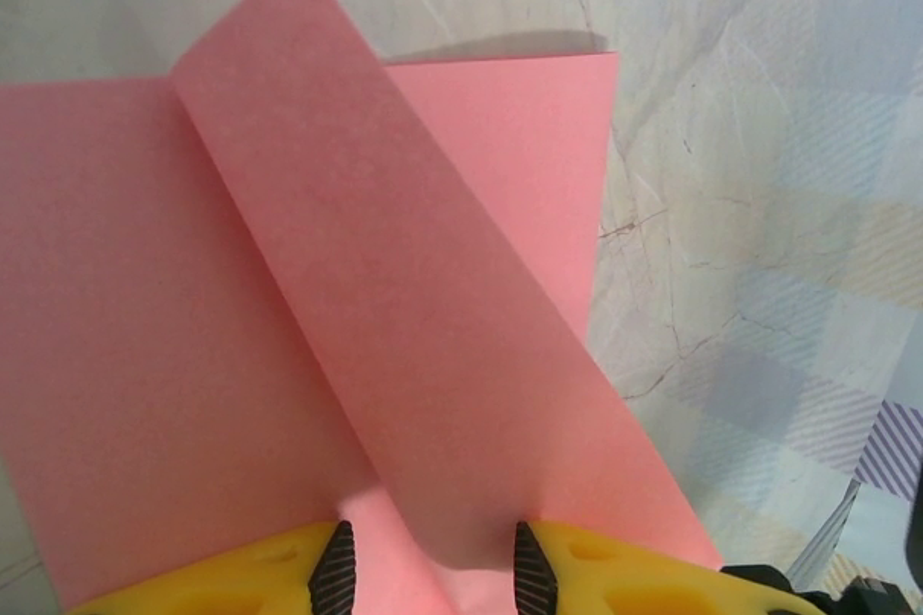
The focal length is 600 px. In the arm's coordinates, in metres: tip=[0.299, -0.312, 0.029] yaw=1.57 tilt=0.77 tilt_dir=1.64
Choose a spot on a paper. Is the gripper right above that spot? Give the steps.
Paper: at (101, 308)
Going straight down, the gripper lands at: (426, 546)
Error right in the image ≈ -0.036 m
Error up in the image ≈ 0.048 m
Image right, in the arm's axes = (cos(yaw), sin(yaw)) = (cos(1.57), sin(1.57)) = (0.001, 1.000)
Image up, in the arm's axes = (-sin(yaw), cos(yaw)) = (-1.000, 0.001)
Move = error right * image right + error up * image up = -0.036 * (0.001, 1.000) + 0.048 * (-1.000, 0.001) = (-0.048, -0.036) m
Target = tip + move = (0.299, -0.312) + (-0.048, -0.036) = (0.251, -0.348) m
Length of the move = sqrt((-0.048)^2 + (-0.036)^2) = 0.060 m
Lined up (within 0.02 m)? 0.060 >= 0.02, so no
